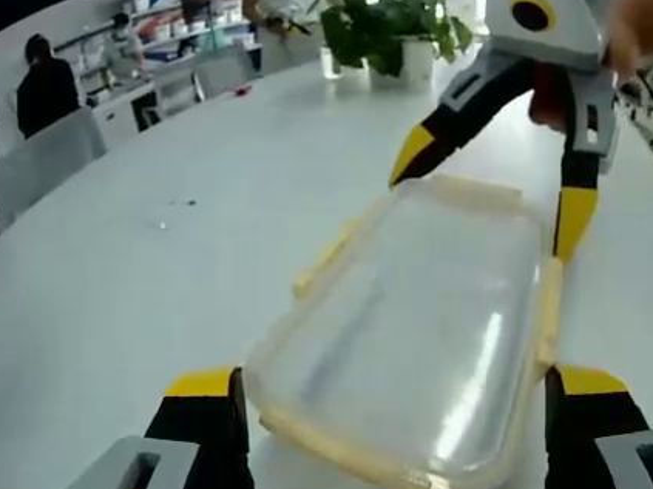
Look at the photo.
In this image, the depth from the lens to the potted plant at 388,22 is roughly 56 centimeters.
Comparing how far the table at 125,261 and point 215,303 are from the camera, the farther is the table at 125,261.
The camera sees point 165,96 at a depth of 237 centimeters.
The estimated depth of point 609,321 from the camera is 16 centimeters.
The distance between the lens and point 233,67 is 247 centimeters.
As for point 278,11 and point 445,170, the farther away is point 278,11.
